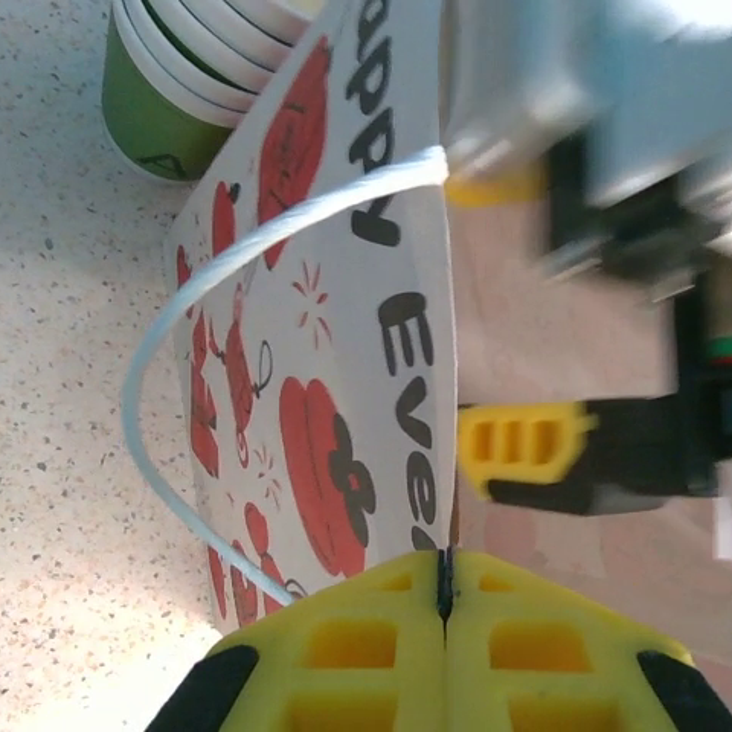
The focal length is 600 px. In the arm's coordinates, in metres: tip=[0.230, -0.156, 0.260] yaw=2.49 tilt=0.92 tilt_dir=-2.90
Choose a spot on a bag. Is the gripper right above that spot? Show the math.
Bag: at (331, 321)
Going straight down, the gripper lands at: (119, 513)
Error right in the picture ~ 0.005 m
Error up in the picture ~ 0.054 m
Picture right, in the arm's axes = (cos(yaw), sin(yaw)) = (cos(2.49), sin(2.49)) = (-0.795, 0.606)
Picture up, in the arm's axes = (-sin(yaw), cos(yaw)) = (-0.606, -0.795)
Move = error right * picture right + error up * picture up = 0.005 * (-0.795, 0.606) + 0.054 * (-0.606, -0.795) = (-0.037, -0.040) m
Target = tip + move = (0.230, -0.156) + (-0.037, -0.040) = (0.193, -0.196) m
Distance to move = sqrt((-0.037)**2 + (-0.040)**2) = 0.054 m
Lined up (within 0.02 m)? 0.054 >= 0.02, so no
